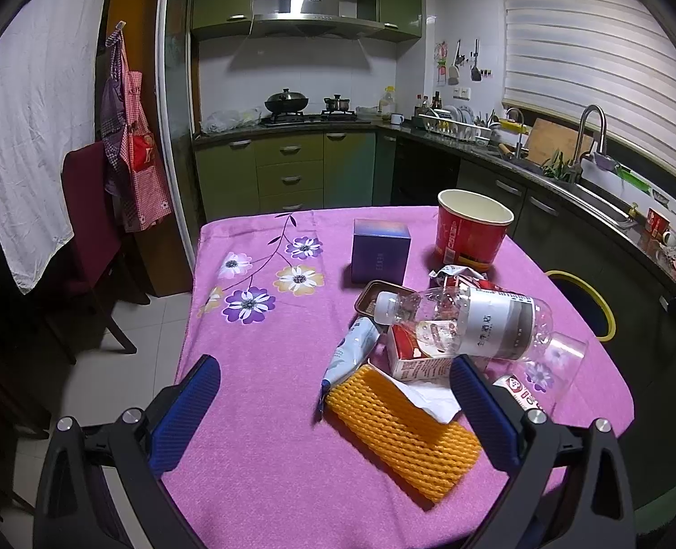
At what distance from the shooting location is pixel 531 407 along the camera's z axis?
184 millimetres

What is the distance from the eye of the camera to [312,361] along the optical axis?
290 millimetres

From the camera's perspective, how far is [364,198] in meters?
2.12

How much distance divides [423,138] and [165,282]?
1.67 meters

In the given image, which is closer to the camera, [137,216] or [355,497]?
[355,497]

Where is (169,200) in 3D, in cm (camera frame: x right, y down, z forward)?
(-80.2, -35.8, 111.1)

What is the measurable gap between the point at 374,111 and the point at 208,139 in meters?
1.47

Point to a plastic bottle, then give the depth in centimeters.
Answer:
(463, 321), 22.3 centimeters

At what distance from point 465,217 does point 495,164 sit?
847mm

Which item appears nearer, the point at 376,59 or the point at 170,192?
the point at 170,192

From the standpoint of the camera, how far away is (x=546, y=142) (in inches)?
41.71

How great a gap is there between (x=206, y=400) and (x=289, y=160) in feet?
6.15

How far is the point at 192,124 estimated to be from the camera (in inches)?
61.22

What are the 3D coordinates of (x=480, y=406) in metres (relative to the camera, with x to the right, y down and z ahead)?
(0.050, 0.046, 0.080)

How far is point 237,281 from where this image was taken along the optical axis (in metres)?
0.40

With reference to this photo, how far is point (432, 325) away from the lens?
0.896 ft

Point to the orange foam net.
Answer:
(402, 440)

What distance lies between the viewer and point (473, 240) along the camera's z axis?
38.0 cm

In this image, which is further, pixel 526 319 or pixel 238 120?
pixel 238 120
